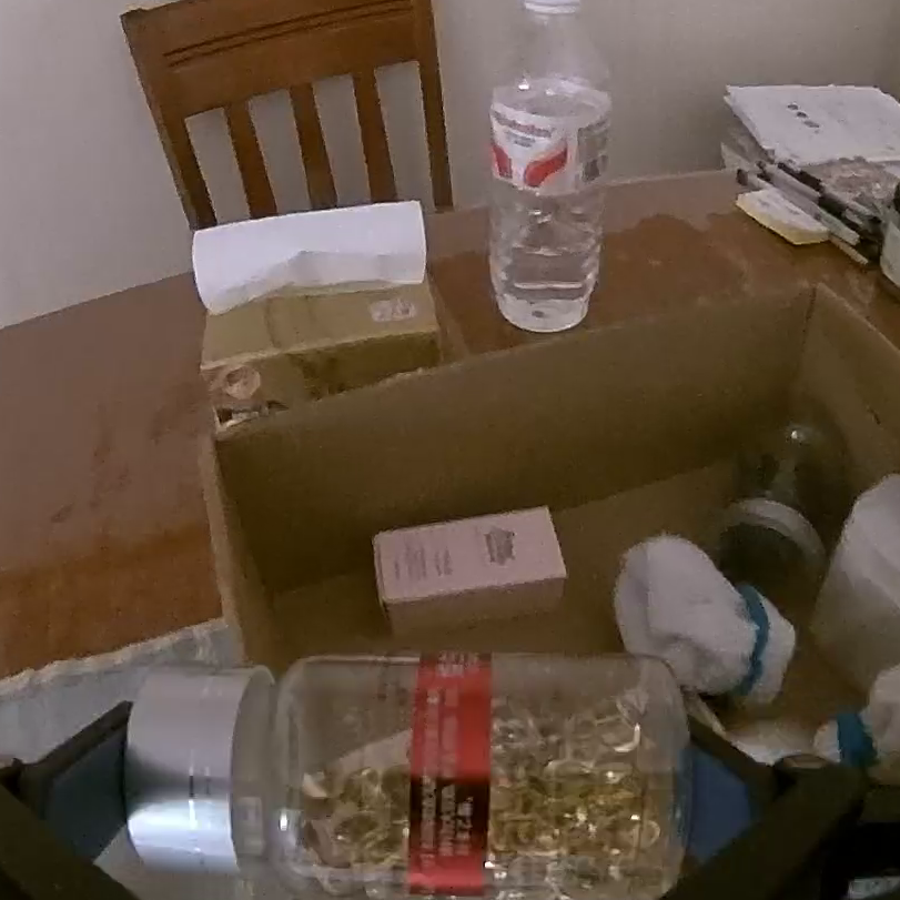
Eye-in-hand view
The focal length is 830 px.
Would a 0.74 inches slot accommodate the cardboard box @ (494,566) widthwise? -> nope
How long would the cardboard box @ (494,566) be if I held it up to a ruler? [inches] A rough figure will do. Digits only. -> 3
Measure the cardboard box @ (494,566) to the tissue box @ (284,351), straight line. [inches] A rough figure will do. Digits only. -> 7
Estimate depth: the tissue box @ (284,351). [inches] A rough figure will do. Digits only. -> 17
